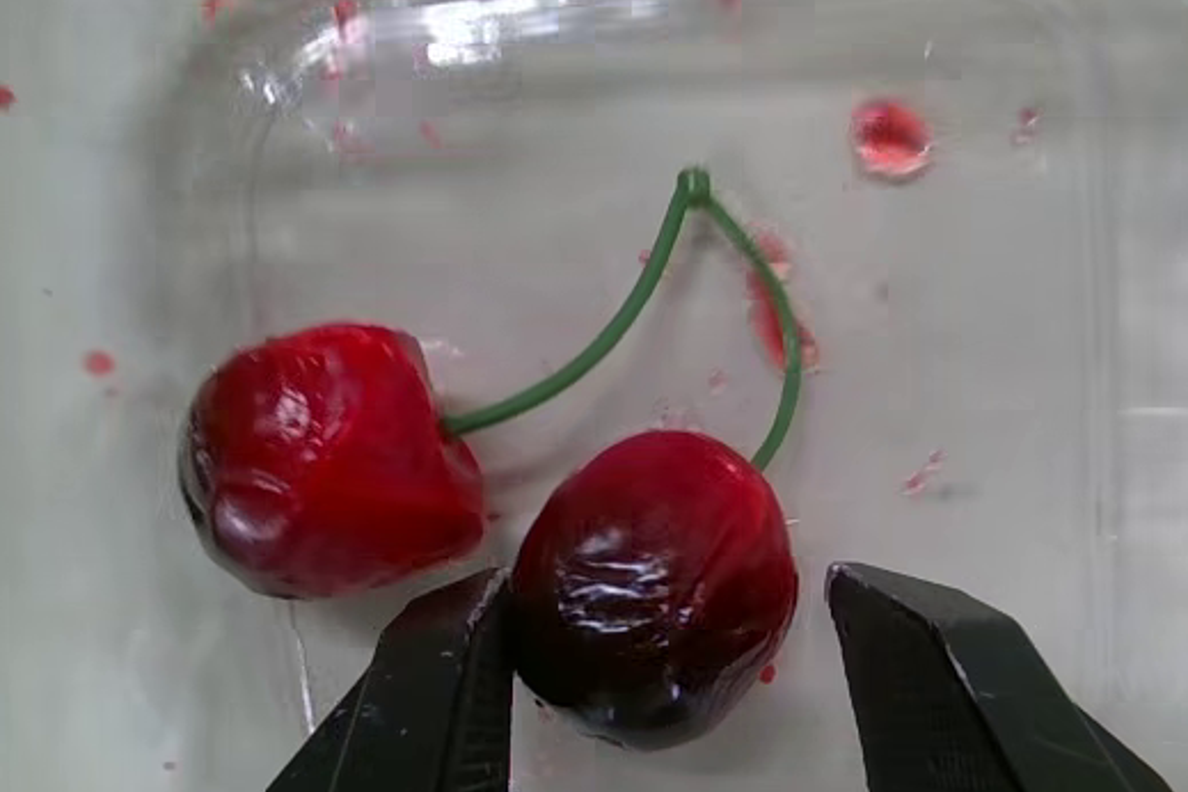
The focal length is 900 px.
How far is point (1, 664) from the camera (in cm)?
11.3
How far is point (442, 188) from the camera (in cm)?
10.6
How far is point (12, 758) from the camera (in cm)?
11.5
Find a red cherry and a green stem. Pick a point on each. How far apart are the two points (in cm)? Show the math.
Red cherry: at (328, 486), depth ≈ 9.1 cm
Green stem: at (694, 186), depth ≈ 10.6 cm
Difference in the image plane ≈ 5.3 cm
Depth difference = 10.6 − 9.1 = 1.5 cm
Total distance = √(difference in the image plane² + depth difference²) = √(5.3² + 1.5²) = 5.5 cm
